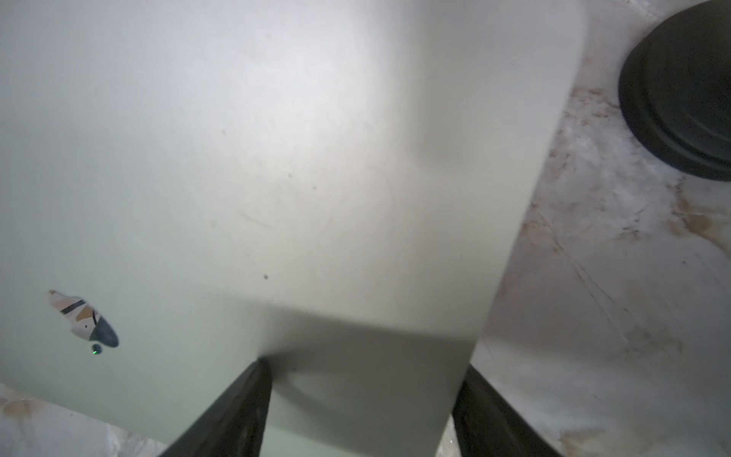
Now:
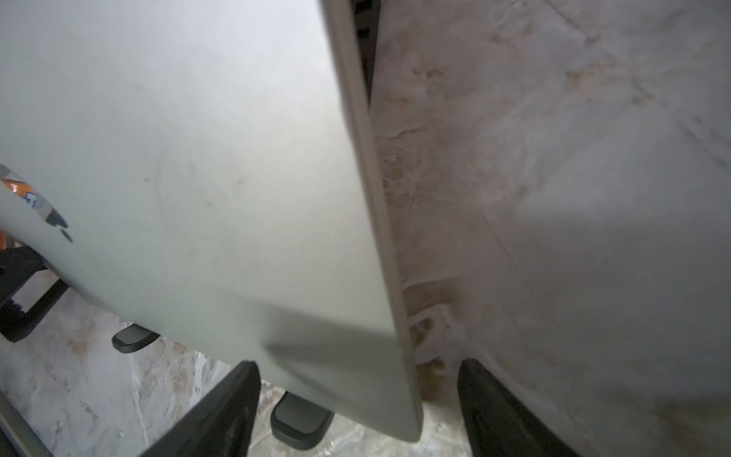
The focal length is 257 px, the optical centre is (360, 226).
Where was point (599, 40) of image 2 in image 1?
[537, 207]
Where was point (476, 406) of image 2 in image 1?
on the gripper
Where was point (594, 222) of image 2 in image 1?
[532, 321]
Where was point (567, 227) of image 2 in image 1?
[517, 323]
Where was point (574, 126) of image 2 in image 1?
[523, 258]
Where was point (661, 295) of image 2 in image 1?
[564, 369]
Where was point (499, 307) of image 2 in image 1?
hidden
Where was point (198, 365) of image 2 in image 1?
hidden
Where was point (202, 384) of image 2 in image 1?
hidden
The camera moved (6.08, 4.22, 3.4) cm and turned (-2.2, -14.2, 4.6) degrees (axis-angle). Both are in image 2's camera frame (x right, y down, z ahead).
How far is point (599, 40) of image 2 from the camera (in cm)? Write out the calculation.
Same point in image 1: (537, 207)
Lens distortion: small, but non-square pixels can throw off triangulation
Depth by eye ≈ 10.6 cm
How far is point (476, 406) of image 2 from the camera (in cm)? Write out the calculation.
Same point in image 1: it moves with the camera, so can't triangulate
Depth by eye ≈ 8.2 cm
